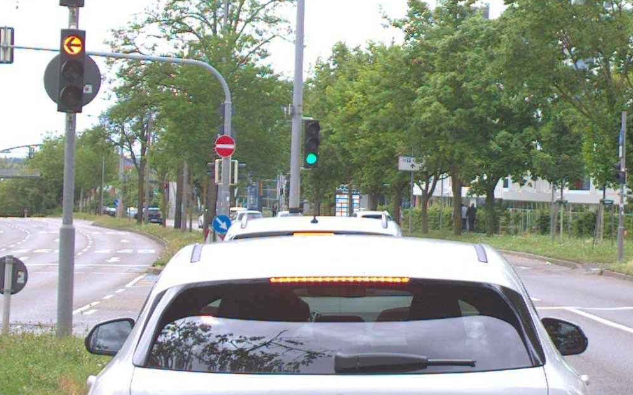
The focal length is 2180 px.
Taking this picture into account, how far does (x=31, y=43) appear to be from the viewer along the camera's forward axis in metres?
58.7

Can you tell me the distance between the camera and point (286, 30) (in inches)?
3127

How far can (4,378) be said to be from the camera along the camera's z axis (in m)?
16.2

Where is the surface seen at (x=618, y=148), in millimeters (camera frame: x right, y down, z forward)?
(10201, -1658, 73519)

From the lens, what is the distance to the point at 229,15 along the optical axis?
76459 mm

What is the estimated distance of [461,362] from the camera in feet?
21.4

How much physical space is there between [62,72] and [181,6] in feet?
186

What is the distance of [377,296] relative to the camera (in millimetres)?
6776

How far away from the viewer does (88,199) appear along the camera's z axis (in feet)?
74.9

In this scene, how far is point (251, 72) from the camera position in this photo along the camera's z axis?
2564 inches

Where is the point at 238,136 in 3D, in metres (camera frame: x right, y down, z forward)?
(-2.08, -1.62, 58.41)

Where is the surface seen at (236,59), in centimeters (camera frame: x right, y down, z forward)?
(-242, -416, 6648)

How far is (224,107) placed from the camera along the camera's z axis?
64.7 meters
